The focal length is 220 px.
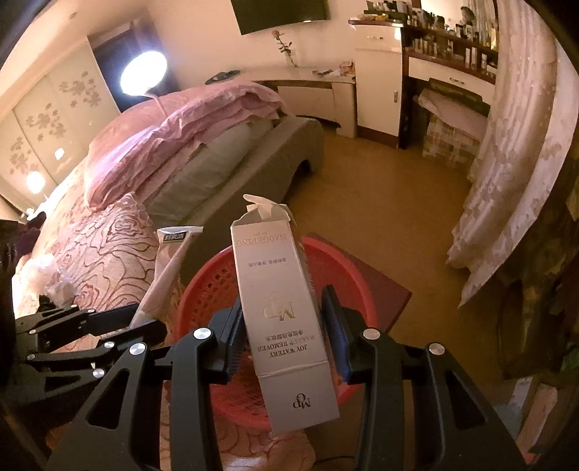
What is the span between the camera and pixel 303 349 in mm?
87

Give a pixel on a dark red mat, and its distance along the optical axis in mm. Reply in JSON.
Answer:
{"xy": [376, 286], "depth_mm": 376}

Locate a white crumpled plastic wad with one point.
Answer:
(54, 275)

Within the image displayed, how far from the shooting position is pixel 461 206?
83.1cm

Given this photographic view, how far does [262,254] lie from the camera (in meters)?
0.107

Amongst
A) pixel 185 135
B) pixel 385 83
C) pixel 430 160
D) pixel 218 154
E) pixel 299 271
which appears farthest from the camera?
pixel 430 160

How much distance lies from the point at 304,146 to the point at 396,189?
49.1 centimetres

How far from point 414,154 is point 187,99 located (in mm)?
1295

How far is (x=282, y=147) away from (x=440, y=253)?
77.7cm

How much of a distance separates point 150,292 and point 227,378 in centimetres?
11.1

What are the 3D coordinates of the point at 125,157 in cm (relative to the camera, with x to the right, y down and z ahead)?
(-52.2, -26.1, 54.5)

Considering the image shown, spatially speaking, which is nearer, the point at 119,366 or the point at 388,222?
the point at 119,366

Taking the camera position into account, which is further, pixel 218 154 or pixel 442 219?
pixel 442 219

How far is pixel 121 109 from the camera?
7.378 ft

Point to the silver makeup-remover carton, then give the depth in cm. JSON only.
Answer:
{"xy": [279, 301], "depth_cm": 9.6}

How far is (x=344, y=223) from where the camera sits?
3.007ft

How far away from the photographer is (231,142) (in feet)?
2.534

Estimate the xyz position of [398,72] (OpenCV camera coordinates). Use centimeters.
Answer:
(56.3, -84.0, 78.6)

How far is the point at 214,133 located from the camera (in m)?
0.726

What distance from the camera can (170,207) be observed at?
2.249ft
